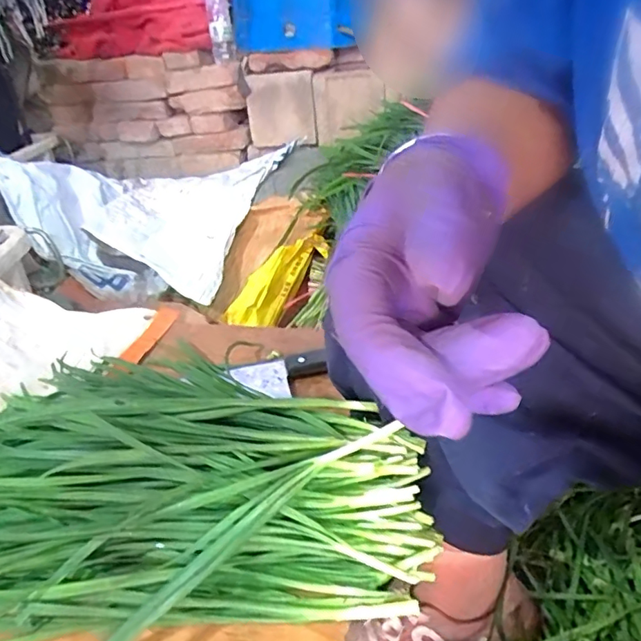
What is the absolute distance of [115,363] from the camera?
0.61 meters

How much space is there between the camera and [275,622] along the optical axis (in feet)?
1.14

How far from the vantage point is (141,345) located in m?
0.64

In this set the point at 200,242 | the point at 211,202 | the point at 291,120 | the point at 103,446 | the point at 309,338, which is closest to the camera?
the point at 103,446

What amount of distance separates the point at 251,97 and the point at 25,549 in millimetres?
1413

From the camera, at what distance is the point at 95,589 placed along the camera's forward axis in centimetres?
36.2

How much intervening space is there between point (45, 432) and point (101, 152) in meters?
1.48

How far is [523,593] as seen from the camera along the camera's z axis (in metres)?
0.54

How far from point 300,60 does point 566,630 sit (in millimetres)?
1411

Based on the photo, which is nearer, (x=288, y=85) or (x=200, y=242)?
(x=200, y=242)

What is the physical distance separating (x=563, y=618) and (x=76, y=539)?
460 millimetres

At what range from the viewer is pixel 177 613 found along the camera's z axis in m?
0.35

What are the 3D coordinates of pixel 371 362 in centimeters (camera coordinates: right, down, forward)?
(1.6, 1.3, 16.7)

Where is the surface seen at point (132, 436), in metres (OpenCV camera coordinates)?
(-0.148, 0.091, 0.419)

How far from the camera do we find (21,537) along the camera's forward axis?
1.299 ft

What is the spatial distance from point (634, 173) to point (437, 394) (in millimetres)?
177

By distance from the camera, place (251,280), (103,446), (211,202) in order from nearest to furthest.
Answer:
(103,446) → (251,280) → (211,202)

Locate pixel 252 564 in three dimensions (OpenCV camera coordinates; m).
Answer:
(-0.046, 0.166, 0.363)

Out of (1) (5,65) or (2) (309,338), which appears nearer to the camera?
(2) (309,338)

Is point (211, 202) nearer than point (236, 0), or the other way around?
point (211, 202)

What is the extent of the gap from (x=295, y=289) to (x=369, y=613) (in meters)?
0.73

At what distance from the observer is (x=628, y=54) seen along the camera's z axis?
8.97 inches

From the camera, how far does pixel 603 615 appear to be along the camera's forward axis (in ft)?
1.66
